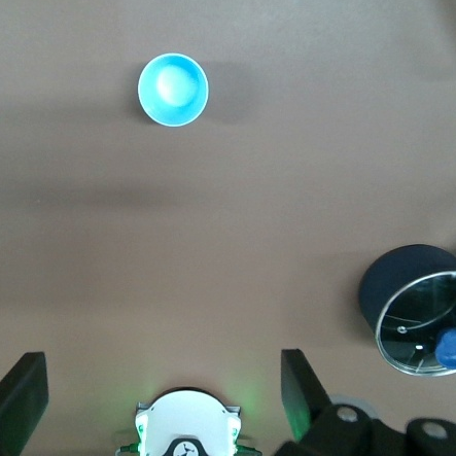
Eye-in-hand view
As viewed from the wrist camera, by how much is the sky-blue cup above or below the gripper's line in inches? up: 7.1
